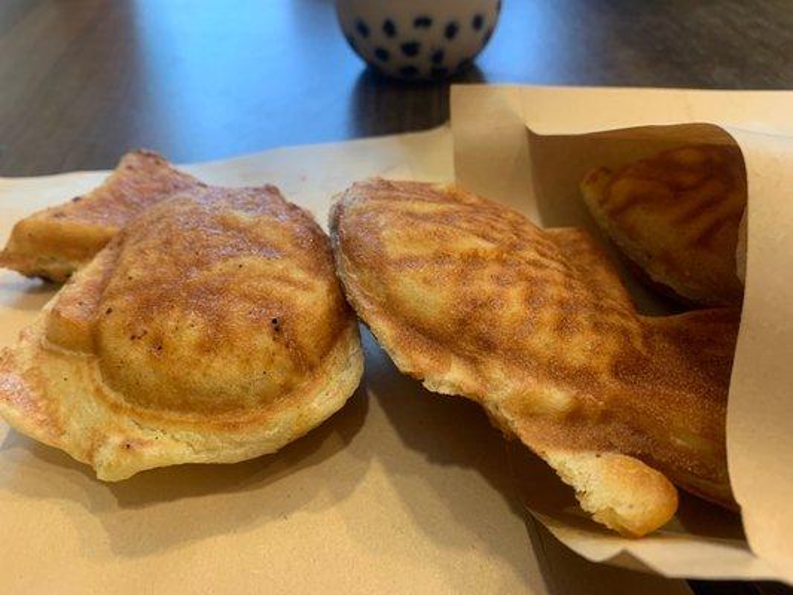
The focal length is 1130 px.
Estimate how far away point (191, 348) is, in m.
0.290
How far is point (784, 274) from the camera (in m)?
0.272
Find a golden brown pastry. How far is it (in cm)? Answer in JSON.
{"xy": [542, 344], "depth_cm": 28.8}
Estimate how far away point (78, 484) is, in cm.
30.0
